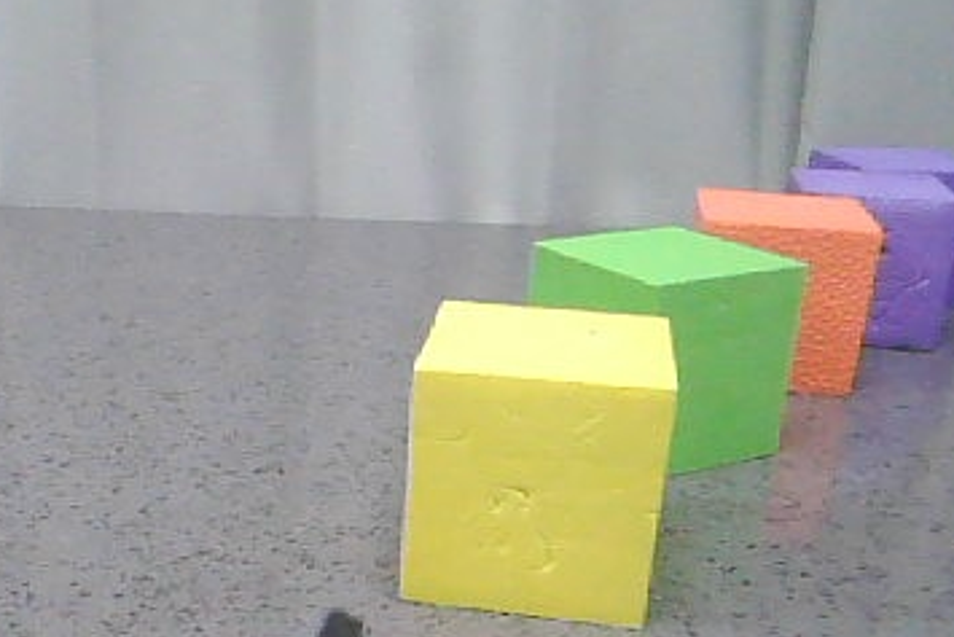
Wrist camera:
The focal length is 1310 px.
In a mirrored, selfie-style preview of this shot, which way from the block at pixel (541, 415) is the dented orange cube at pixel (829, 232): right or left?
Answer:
left
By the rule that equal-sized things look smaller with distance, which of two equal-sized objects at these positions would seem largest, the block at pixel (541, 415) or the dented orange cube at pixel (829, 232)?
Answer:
the block
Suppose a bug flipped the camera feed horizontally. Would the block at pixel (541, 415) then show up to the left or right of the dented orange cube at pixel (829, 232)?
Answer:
right
